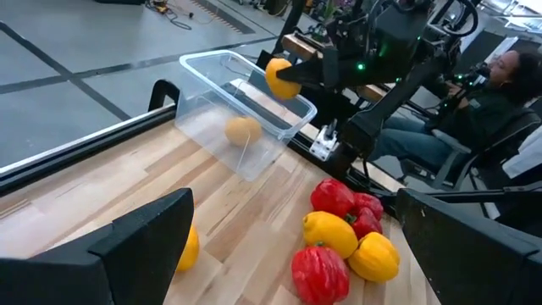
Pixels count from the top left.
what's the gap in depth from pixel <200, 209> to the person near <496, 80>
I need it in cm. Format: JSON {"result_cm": 113.9}
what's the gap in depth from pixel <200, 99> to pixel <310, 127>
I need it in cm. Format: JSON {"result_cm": 32.6}
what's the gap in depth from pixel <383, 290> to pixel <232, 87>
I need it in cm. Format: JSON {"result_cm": 18.2}
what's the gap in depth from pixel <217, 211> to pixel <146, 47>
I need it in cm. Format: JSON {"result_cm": 204.5}
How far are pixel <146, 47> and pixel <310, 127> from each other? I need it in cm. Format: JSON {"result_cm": 229.2}
